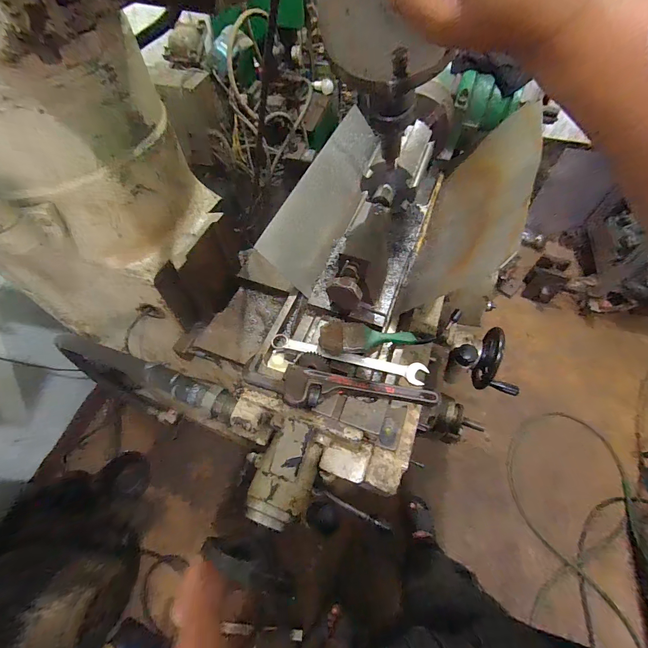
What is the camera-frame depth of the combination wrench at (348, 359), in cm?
59.0
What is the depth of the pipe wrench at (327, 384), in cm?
54.9
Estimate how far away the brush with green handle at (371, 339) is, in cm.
60.6
